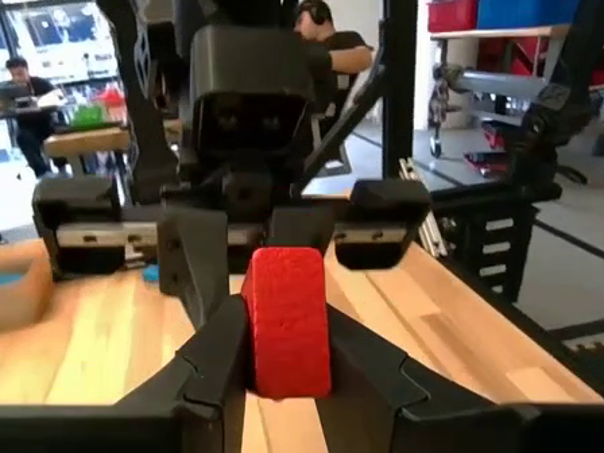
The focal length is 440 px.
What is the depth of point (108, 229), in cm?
20.2
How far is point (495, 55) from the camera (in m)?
3.311
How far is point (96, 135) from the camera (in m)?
1.813
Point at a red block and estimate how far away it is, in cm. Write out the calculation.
Position in the image: (286, 321)
Edges: (281, 247), (291, 397)
Size in pixels = √((291 − 281)² + (397 − 247)²) = 150 px
Real size ≈ 2.9 cm
Distance from the camera = focal length × real size ÷ size in pixels = 440 × 2.9 ÷ 150 = 8.5 cm
